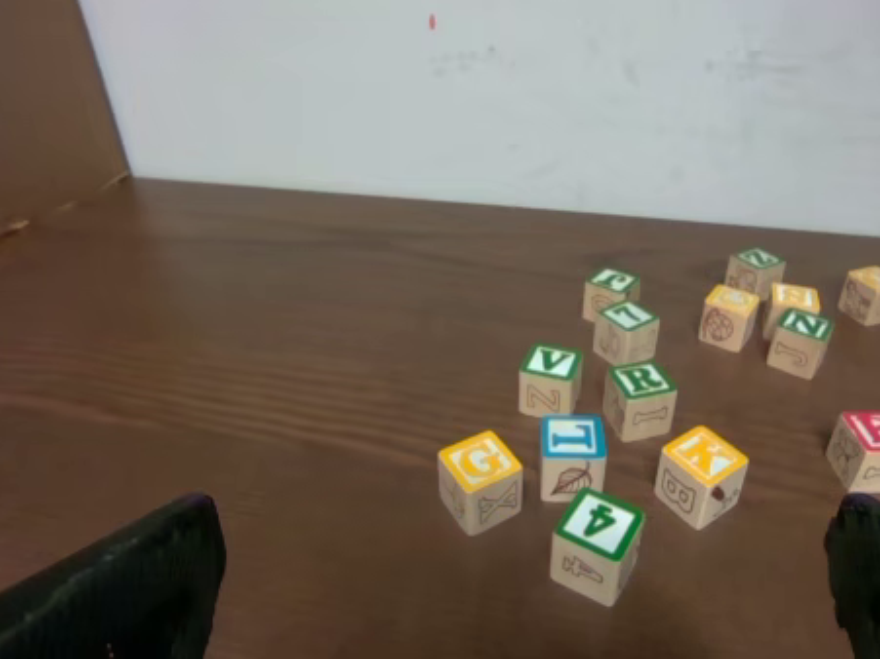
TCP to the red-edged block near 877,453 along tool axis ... 17.1cm
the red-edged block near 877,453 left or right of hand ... Right
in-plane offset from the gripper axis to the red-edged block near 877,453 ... 17.2cm to the right, 12.4cm down
